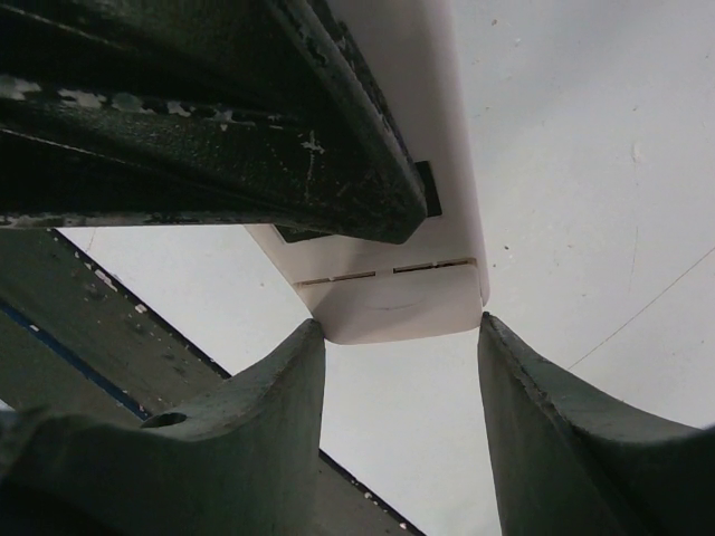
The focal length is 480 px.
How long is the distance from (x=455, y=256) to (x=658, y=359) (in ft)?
0.647

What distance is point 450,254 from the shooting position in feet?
0.383

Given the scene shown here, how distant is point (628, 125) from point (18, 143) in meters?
0.229

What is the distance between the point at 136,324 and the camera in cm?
29.1

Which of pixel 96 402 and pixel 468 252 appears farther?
pixel 96 402

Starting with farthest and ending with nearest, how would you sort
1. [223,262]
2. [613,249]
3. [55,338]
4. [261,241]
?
[55,338]
[223,262]
[613,249]
[261,241]

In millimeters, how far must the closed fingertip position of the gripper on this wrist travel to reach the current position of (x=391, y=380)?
137

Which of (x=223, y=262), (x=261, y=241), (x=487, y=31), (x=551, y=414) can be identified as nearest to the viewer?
(x=551, y=414)

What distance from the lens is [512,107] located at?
8.65 inches

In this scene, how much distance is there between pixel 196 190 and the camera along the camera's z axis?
0.271 ft

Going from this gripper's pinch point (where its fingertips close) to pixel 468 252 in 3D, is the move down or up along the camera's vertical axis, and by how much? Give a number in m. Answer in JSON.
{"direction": "up", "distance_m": 0.021}

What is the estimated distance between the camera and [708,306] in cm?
23.2

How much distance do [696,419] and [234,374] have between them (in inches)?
10.60

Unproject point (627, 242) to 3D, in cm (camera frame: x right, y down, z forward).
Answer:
(13.6, -1.3, 23.0)

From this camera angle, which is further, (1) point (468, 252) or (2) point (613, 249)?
(2) point (613, 249)

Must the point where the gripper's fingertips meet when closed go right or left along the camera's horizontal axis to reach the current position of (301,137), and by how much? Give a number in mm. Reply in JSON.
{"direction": "left", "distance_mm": 23}

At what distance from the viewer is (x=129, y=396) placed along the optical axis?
0.308 metres

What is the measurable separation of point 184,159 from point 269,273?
0.632 ft

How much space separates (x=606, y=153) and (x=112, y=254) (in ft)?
0.872

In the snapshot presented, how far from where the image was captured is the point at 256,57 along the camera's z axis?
62 millimetres

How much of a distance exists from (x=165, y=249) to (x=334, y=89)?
0.230 meters

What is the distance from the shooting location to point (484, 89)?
21.9 centimetres

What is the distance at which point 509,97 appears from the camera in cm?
21.8

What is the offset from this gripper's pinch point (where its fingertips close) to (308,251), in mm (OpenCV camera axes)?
(-26, -22, -31)

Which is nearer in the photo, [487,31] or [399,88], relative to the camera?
[399,88]

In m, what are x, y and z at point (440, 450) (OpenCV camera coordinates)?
(0.051, 0.111, 0.288)

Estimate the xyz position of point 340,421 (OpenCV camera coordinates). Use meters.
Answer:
(-0.010, 0.093, 0.293)
